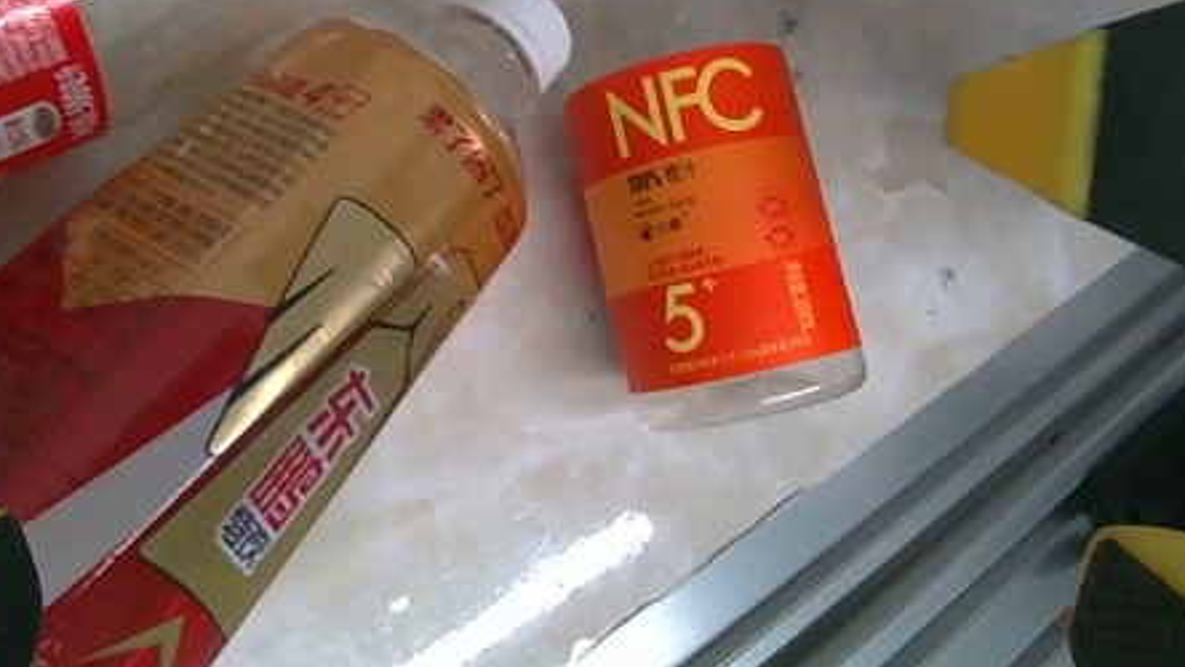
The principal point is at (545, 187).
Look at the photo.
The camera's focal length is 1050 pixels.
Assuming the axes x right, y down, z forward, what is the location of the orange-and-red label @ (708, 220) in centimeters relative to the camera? 3.7, 0.7, 23.8
